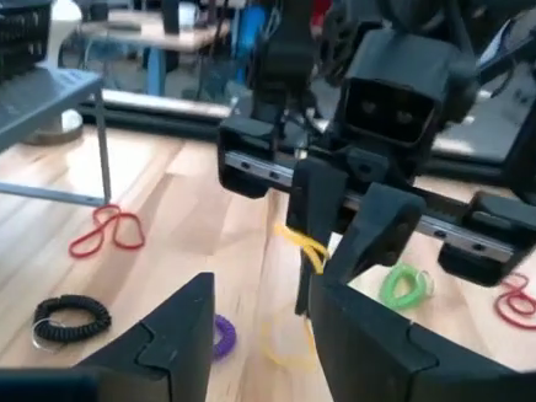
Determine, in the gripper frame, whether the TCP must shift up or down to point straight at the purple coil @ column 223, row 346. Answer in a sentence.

In gripper coordinates, pointing straight at the purple coil @ column 223, row 346 requires the gripper to move down.

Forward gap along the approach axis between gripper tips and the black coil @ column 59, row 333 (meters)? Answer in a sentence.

The forward offset of the black coil @ column 59, row 333 from the gripper's fingertips along the gripper's axis is 0.135 m.

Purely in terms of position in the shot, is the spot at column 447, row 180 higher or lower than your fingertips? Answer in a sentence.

In the shot, the spot at column 447, row 180 appears higher than the fingertips.

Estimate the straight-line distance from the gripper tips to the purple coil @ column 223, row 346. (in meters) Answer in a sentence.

Measured at the fingertips, my distance to the purple coil @ column 223, row 346 is 0.187 m.

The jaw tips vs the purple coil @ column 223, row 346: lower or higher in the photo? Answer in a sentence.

In the photo, the jaw tips appear higher than the purple coil @ column 223, row 346.

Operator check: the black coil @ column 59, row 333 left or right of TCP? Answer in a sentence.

To bring the tool in line with the black coil @ column 59, row 333, nudge it left.

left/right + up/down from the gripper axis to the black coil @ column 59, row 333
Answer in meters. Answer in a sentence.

To center the black coil @ column 59, row 333 on the tool axis, the gripper moves 0.127 m left and 0.109 m down.

